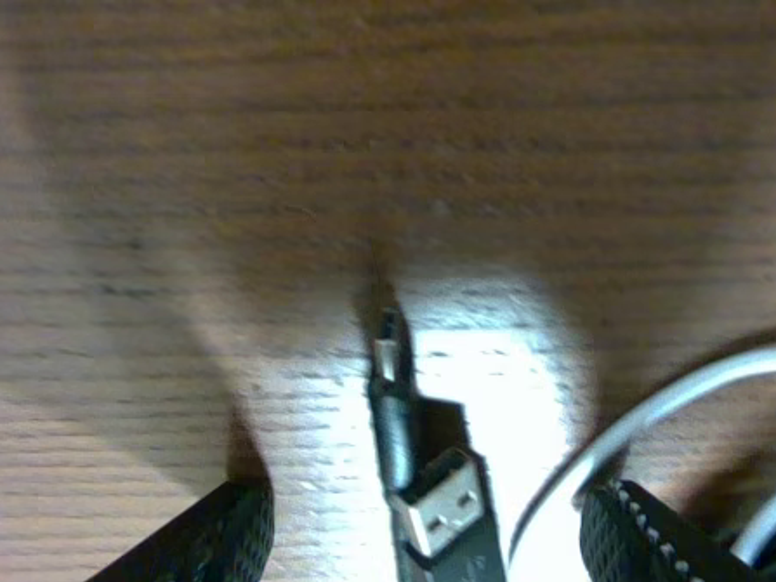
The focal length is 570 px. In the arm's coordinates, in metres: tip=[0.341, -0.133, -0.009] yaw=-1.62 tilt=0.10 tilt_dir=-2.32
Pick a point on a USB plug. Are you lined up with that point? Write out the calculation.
USB plug: pixel (448, 501)
Spot straight below the gripper: (425, 512)
Error right in the picture ≈ 0.004 m
Error up in the picture ≈ 0.008 m
Picture right, in the arm's axes = (cos(yaw), sin(yaw)) = (cos(-1.62), sin(-1.62)) = (-0.049, -0.999)
Picture up, in the arm's axes = (-sin(yaw), cos(yaw)) = (0.999, -0.049)
Move = error right · picture right + error up · picture up = 0.004 · (-0.049, -0.999) + 0.008 · (0.999, -0.049) = (0.008, -0.004) m
Goal = tip + move = (0.341, -0.133) + (0.008, -0.004) = (0.349, -0.137) m
Distance to move = √(0.008² + (-0.004)²) = 0.009 m
Lined up (within 0.02 m)? 0.009 < 0.02, so yes
